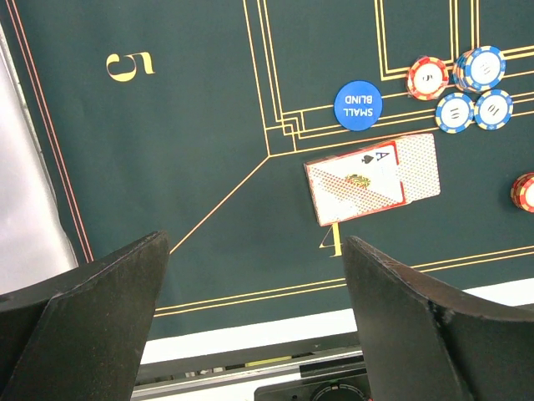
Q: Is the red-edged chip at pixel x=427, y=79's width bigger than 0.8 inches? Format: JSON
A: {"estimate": true}
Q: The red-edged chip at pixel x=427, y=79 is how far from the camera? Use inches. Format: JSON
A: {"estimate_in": 12.6}
